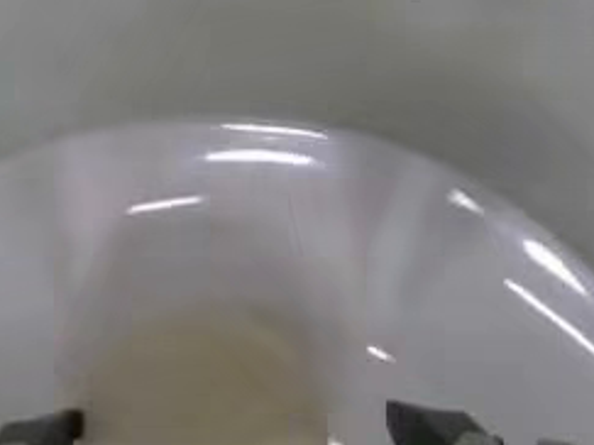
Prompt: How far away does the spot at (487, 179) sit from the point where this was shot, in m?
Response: 0.285 metres

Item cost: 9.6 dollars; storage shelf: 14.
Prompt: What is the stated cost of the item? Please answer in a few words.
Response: 9.6 dollars

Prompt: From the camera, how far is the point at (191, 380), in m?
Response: 0.248 metres

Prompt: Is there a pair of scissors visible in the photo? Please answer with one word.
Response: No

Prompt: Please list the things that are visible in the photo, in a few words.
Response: Glossy curved white object, grey surface, dark gripper tips

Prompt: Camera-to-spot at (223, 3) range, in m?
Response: 0.279 metres

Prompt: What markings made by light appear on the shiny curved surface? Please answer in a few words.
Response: Bright white streaks of reflected light

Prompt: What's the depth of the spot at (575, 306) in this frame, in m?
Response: 0.261 metres

